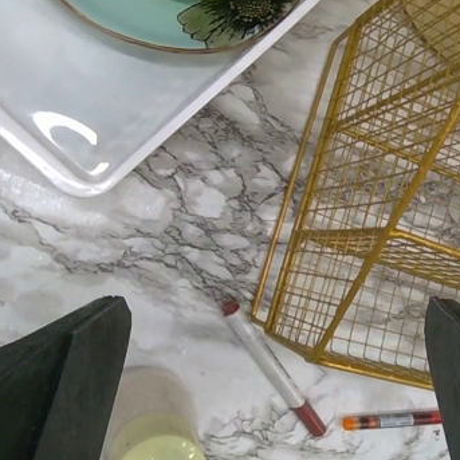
Determine whether the dish tray seen at (40, 90) is within 4in of the end-effector fingertips.
No
